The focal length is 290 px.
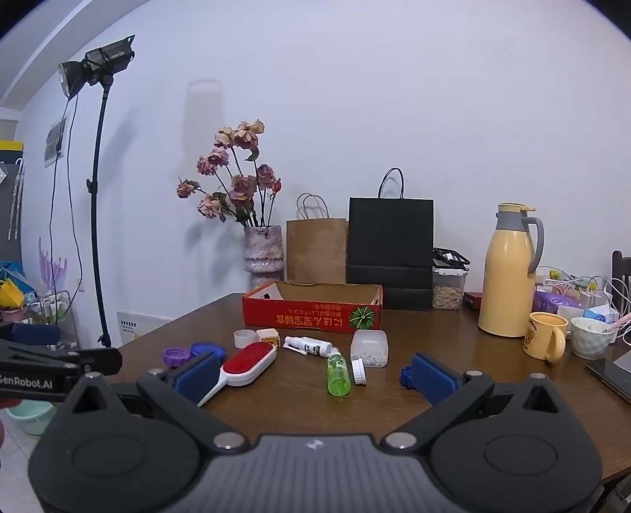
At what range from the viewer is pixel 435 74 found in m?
0.77

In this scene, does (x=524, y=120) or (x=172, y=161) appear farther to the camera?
(x=172, y=161)

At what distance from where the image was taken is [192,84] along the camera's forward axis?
96.8cm

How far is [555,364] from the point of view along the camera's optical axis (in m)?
0.42

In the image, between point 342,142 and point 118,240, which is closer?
point 342,142

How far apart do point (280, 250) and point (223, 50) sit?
93.8cm

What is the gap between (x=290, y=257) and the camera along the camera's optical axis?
97.1 cm

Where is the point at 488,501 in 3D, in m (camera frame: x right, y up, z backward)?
(0.030, -0.038, -0.034)

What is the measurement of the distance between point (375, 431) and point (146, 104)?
5.079ft

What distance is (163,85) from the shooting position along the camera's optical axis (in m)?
1.00

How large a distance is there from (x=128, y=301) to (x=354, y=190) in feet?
3.88

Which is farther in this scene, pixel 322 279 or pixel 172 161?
pixel 172 161

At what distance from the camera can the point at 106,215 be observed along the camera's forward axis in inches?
46.96

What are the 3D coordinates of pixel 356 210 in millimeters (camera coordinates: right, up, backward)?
(114, 219, -835)

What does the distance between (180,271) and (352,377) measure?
95.4cm

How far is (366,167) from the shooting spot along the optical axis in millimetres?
897

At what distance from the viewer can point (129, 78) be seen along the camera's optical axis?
3.377ft

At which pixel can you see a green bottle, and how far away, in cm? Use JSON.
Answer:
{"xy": [338, 374], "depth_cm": 40.2}
